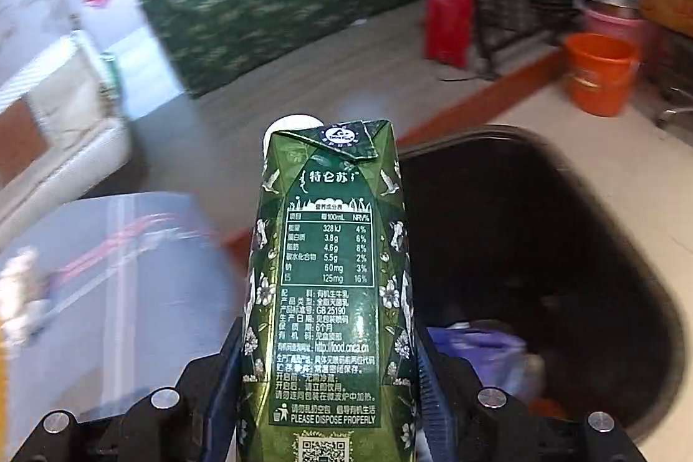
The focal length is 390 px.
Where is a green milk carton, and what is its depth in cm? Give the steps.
Pixel: (329, 302)
Endpoints: (244, 306), (414, 313)
Apparent size = √((414 − 244)² + (313 − 306)²) = 170 px
Real size ≈ 4.4 cm
Depth = focal length × real size ÷ apparent size = 390 × 4.4 ÷ 170 = 10.1 cm
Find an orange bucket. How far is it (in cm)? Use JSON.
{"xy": [601, 72], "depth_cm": 106.3}
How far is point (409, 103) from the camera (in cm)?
133.9
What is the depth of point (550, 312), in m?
0.366
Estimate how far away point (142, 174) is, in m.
1.649
